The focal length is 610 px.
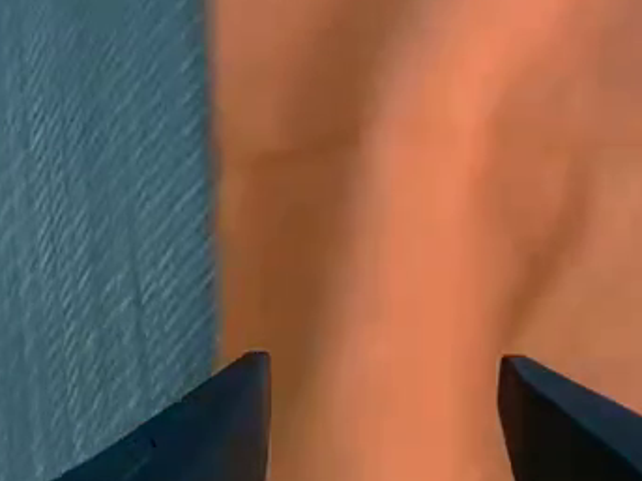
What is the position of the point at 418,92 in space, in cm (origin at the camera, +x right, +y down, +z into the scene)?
(2.8, -4.3, 17.9)

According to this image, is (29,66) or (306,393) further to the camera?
(29,66)

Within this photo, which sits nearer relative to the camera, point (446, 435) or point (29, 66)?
point (446, 435)

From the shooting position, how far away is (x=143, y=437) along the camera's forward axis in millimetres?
70

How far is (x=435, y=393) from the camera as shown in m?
0.17

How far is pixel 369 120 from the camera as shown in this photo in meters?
0.18

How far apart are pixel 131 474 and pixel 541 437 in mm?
56

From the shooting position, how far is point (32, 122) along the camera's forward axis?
0.21 meters

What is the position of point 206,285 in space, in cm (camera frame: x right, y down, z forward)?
(-3.6, 1.4, 19.4)

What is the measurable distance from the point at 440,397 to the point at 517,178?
0.226ft

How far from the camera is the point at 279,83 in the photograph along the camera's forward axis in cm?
19.4

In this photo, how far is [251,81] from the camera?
19.6cm

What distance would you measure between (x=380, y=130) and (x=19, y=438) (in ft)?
0.51

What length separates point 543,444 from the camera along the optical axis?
0.08m

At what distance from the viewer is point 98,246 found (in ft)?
0.66

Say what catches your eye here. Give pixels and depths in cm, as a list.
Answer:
- mat [32,182]: 20.6 cm

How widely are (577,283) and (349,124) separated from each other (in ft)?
0.27
